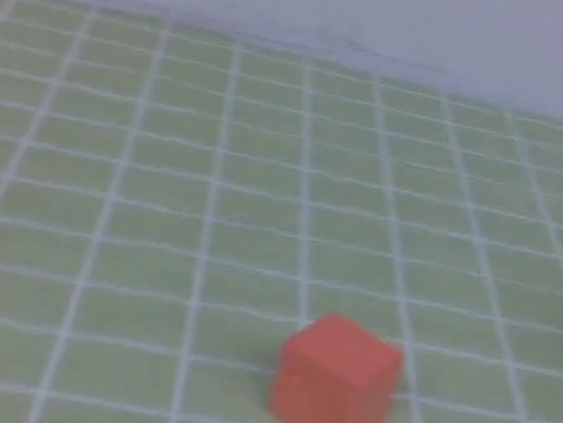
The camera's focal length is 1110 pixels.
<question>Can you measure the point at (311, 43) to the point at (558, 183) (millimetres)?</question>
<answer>189</answer>
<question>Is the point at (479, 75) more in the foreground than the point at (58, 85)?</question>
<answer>nope</answer>
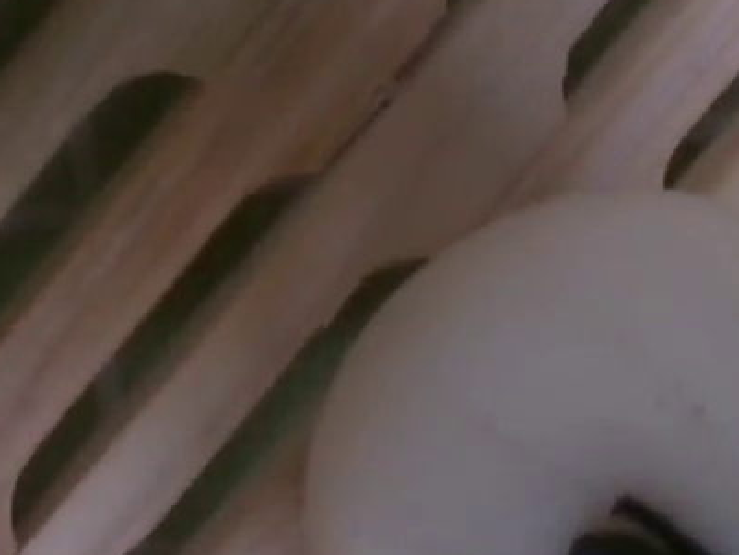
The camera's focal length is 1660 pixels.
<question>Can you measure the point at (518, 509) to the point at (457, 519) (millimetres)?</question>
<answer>5</answer>
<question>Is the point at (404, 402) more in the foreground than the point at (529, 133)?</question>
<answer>yep</answer>
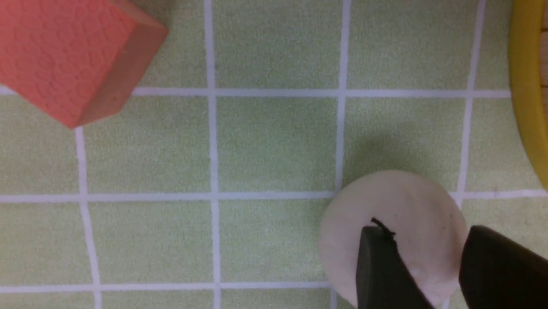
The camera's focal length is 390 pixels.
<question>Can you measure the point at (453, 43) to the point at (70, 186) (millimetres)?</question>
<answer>148</answer>
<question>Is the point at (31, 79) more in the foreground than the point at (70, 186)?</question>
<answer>yep</answer>
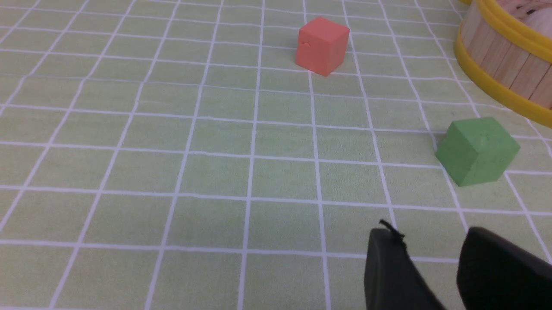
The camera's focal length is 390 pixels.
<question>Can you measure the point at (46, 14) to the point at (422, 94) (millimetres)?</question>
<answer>390</answer>
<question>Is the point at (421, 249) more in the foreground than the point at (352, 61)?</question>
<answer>yep</answer>
